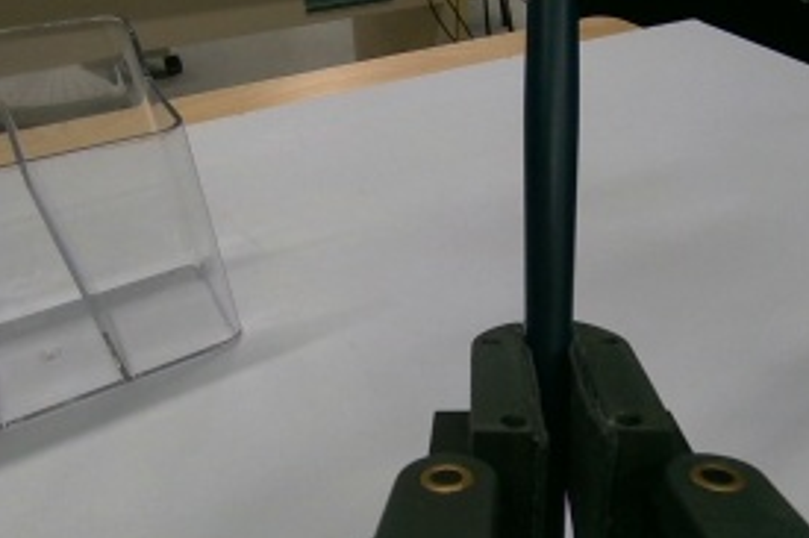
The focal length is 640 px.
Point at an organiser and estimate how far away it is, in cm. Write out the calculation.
Pixel: (45, 280)
Opposite edges: (0, 30), (49, 409)
Apparent size = sqrt((49 - 0)^2 + (409 - 30)^2) = 382 px
Real size: about 12.0 cm
Depth = focal length * real size / apparent size = 640 * 12.0 / 382 = 20.1 cm
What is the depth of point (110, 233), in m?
0.191
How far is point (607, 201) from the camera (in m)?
0.326
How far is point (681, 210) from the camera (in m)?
0.321
